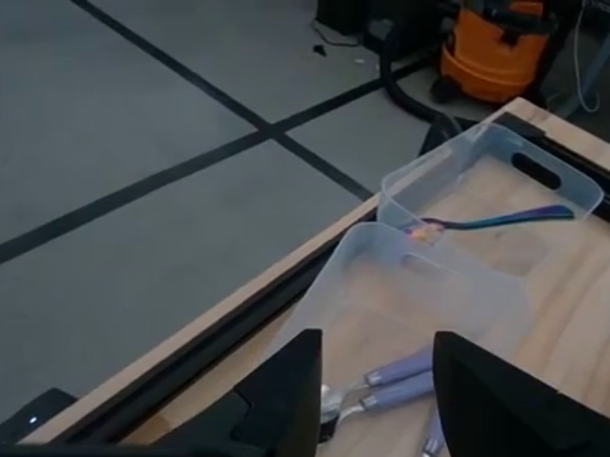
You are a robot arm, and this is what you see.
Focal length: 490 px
| the rainbow spoon at (504, 222) offset left or right of the jaws | right 15 cm |
| end effector approach distance the rainbow spoon at (504, 222) | 36 cm |
